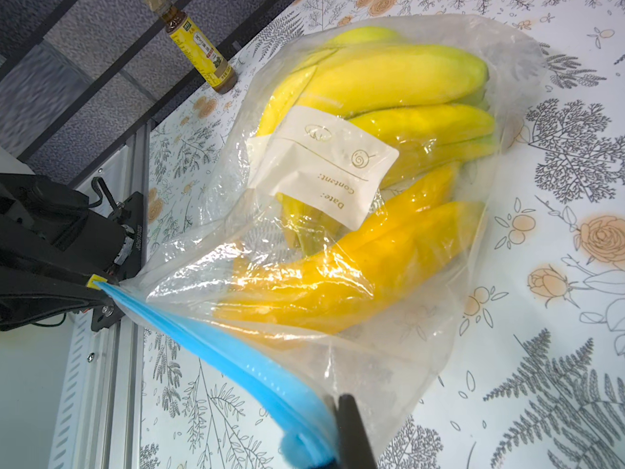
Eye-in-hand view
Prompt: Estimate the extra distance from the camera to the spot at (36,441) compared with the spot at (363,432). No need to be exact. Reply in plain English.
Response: Estimated 0.30 m.

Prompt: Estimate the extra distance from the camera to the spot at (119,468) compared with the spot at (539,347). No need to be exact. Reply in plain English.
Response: Estimated 0.13 m.

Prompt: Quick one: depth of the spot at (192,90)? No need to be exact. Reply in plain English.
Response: The depth is 0.64 m.

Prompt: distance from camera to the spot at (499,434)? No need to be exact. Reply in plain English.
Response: The depth is 0.16 m.

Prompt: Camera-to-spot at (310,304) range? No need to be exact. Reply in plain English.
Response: Roughly 0.17 m from the viewpoint.

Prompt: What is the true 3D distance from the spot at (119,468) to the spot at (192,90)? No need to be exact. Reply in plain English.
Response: Around 0.58 m, point to point.

